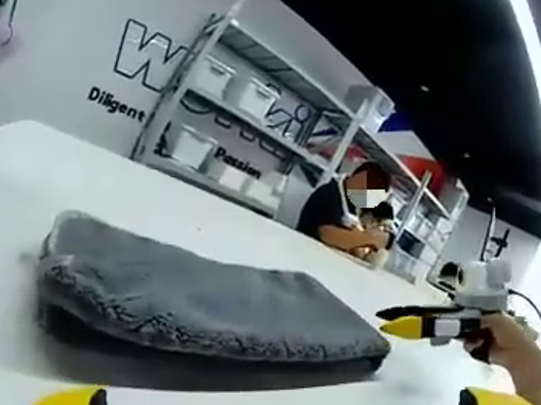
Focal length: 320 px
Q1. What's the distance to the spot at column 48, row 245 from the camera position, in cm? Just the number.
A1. 19.0

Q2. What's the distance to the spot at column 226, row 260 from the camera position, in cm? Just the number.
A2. 51.1

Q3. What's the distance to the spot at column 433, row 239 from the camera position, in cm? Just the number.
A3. 496.3

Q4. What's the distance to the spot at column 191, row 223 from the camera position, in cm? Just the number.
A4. 62.0

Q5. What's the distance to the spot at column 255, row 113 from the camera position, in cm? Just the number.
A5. 269.2

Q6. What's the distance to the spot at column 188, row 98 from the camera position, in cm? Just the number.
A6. 261.4

